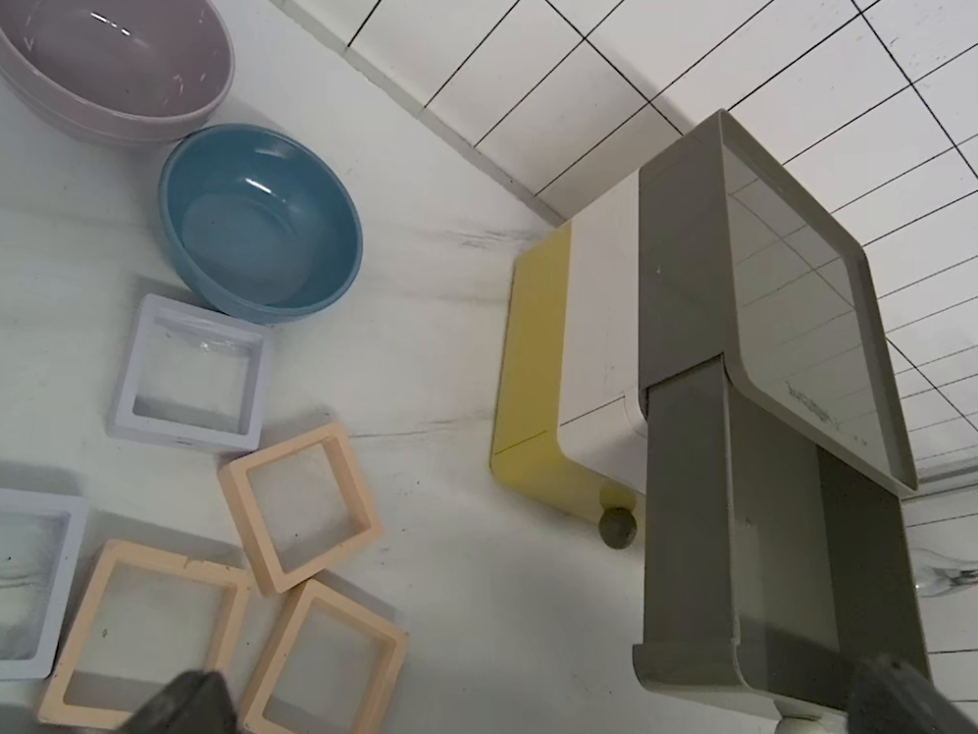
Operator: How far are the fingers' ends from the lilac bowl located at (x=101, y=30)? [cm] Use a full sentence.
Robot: The straight-line distance between the gripper tips and the lilac bowl located at (x=101, y=30) is 44.2 centimeters.
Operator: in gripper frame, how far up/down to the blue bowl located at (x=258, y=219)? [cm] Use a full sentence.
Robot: The up/down offset of the blue bowl located at (x=258, y=219) from the tool axis, in the end effector's frame, is 5.2 centimeters down.
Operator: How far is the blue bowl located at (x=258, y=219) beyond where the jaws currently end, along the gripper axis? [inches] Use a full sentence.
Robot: For the fingertips to be even with the blue bowl located at (x=258, y=219), the arm must advance 13.6 inches.
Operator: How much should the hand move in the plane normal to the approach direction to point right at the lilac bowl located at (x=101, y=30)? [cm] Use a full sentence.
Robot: Aligning the claw with the lilac bowl located at (x=101, y=30) in the end effector's frame takes 24.9 centimeters left and 5.3 centimeters up.
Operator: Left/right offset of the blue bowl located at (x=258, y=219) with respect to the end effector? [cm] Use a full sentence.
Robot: The left/right gap between the gripper fingers and the blue bowl located at (x=258, y=219) measures 16.9 centimeters left.
